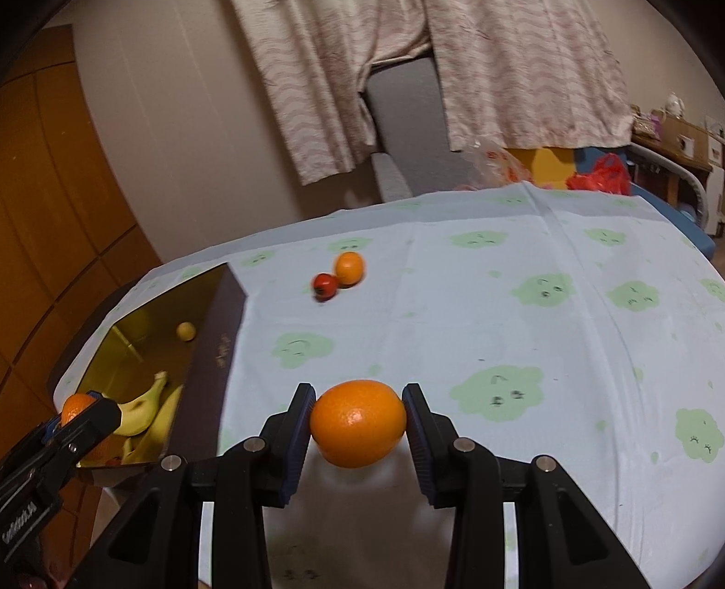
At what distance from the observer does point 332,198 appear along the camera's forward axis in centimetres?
131.0

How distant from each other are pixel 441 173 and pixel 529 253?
751 mm

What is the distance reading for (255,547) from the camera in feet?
0.120

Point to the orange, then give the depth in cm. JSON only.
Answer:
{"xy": [358, 423], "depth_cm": 9.3}

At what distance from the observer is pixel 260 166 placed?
119.9 centimetres

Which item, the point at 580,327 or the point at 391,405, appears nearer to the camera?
the point at 391,405

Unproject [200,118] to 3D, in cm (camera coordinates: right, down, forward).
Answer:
(-77.4, -87.9, 101.2)

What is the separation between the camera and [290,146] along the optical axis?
957 millimetres

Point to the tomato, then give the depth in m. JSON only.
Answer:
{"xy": [325, 285], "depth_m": 0.304}

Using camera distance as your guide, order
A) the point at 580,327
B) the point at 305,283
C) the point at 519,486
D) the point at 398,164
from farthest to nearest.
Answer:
the point at 398,164, the point at 305,283, the point at 580,327, the point at 519,486

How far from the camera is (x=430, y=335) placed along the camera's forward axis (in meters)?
0.230

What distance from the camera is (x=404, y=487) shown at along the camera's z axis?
13.7 cm

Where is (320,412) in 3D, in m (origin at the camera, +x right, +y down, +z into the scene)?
(-0.016, 0.044, 0.099)

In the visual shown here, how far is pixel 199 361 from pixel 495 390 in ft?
0.767

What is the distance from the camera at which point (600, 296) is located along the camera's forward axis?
201 mm

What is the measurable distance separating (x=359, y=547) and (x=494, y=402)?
0.415 ft

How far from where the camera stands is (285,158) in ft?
3.867

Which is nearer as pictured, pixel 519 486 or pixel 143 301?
pixel 519 486

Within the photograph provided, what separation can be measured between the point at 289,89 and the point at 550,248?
103.6cm
